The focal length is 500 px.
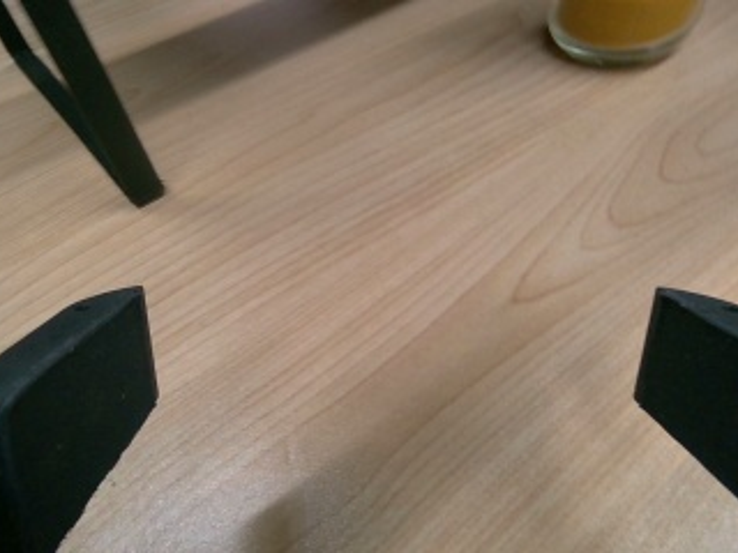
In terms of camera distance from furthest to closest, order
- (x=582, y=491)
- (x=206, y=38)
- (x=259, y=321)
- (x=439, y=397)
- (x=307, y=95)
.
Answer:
(x=206, y=38) > (x=307, y=95) > (x=259, y=321) > (x=439, y=397) > (x=582, y=491)

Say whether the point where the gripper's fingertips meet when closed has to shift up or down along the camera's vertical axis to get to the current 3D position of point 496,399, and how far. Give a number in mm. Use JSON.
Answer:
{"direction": "down", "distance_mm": 34}

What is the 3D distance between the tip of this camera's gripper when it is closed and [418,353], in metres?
0.078

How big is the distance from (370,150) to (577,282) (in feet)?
0.428

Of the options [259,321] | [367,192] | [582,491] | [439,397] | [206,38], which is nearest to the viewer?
[582,491]

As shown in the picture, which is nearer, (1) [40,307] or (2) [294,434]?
(2) [294,434]

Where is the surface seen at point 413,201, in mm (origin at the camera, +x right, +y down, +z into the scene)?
(21, -36, 244)

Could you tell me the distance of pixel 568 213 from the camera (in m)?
0.229

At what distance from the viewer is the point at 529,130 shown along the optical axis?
0.274 meters

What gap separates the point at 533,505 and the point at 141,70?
14.90 inches

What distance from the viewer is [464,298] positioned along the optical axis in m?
0.203

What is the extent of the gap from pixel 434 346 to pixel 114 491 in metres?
0.121

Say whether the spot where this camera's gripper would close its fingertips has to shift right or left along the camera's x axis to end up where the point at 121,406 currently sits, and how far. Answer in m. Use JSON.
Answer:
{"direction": "left", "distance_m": 0.045}

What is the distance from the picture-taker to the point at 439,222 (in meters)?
0.233

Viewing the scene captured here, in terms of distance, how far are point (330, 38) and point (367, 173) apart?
0.563ft

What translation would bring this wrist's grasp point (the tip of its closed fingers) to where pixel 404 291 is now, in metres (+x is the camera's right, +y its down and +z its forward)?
(0.011, -0.002, 0.094)

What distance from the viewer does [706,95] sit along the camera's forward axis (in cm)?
27.9

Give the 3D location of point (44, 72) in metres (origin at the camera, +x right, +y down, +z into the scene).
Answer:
(-0.240, -0.152, 0.357)

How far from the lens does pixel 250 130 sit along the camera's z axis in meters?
0.300

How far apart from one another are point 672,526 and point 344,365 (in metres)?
0.110

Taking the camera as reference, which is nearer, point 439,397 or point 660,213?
point 439,397

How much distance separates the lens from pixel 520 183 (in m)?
0.246

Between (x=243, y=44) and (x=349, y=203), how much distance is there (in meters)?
0.214

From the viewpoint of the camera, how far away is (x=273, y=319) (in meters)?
0.204

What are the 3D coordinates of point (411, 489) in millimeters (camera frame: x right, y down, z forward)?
(13, 66, 155)

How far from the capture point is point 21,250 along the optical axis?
24.4 centimetres

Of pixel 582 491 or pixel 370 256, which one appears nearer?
pixel 582 491
